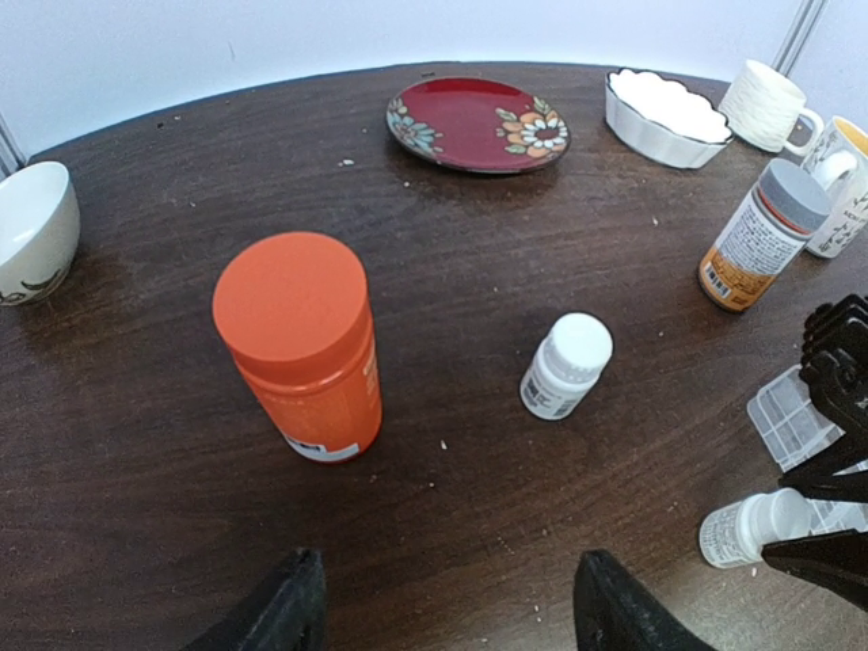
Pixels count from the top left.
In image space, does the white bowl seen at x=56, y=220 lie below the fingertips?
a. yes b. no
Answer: b
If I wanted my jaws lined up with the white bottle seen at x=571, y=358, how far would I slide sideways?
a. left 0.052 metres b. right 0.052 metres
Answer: b
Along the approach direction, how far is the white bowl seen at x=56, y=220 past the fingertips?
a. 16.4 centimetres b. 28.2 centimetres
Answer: a
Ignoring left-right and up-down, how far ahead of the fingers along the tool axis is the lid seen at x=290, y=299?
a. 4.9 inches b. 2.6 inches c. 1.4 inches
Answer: b
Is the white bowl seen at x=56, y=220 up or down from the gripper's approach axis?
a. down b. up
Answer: b
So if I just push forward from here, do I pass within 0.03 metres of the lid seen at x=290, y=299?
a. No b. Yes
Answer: a
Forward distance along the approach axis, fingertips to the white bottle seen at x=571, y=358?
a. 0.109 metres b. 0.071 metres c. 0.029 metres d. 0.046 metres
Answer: a
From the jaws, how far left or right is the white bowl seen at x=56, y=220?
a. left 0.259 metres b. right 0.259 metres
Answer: a
